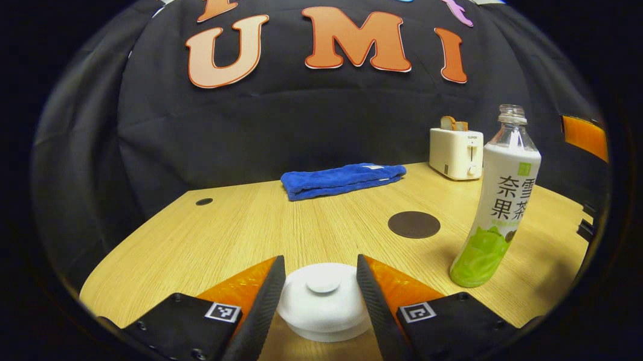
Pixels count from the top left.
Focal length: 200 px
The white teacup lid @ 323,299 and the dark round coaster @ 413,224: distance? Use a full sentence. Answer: The Euclidean distance from the white teacup lid @ 323,299 to the dark round coaster @ 413,224 measures 26.3 centimeters.
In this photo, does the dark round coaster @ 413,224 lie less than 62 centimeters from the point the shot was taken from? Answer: Yes.
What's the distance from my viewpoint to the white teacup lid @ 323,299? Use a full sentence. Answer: In camera coordinates, the white teacup lid @ 323,299 has a depth of 11.2 centimeters.
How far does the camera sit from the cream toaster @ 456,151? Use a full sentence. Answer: From the viewpoint of this photo, the cream toaster @ 456,151 is 44.0 centimeters away.
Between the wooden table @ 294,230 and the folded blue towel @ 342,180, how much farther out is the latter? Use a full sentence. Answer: Compared with the wooden table @ 294,230, the folded blue towel @ 342,180 is farther from the lens by 19.1 centimeters.
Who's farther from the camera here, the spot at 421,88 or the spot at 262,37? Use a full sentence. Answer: Looking at the spot at 421,88 and the spot at 262,37, the one further back is the spot at 421,88.
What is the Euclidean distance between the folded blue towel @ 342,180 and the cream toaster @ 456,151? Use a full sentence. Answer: In the real scene, the folded blue towel @ 342,180 and the cream toaster @ 456,151 are separated by 34.5 centimeters, point to point.
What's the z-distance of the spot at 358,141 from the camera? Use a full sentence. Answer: Judging by eye, the spot at 358,141 is 64.3 centimeters from the camera.
